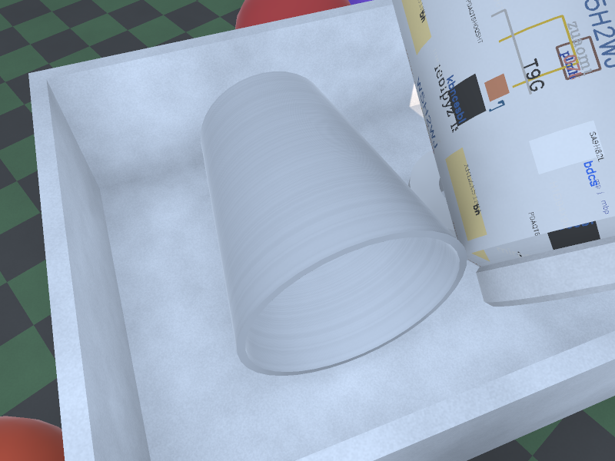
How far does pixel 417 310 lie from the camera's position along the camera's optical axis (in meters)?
0.217

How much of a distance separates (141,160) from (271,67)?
8.6cm

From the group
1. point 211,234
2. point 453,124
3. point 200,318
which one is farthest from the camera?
point 211,234

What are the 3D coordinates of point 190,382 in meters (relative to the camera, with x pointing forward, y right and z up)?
(0.218, -0.049, -0.064)

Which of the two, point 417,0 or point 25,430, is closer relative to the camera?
point 25,430

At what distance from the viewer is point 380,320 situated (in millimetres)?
225

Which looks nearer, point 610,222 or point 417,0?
point 610,222

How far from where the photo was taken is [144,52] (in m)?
0.237

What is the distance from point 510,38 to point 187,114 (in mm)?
166

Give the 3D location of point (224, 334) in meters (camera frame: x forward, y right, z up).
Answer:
(0.231, -0.037, -0.047)

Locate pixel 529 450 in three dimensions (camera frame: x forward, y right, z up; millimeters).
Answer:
(204, 87, -87)

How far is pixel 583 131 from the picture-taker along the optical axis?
14.7cm

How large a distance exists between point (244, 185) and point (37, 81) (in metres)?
0.114

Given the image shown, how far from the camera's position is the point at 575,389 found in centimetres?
16.4

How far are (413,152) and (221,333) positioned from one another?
0.499 feet

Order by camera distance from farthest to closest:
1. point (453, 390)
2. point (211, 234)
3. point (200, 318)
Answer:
point (211, 234)
point (200, 318)
point (453, 390)

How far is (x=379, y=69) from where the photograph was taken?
29.2cm

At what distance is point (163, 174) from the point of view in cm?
29.0

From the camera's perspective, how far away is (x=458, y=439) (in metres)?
0.155

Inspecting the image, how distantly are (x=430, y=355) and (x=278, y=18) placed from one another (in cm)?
18.9

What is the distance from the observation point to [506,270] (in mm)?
167

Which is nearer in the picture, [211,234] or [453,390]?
[453,390]
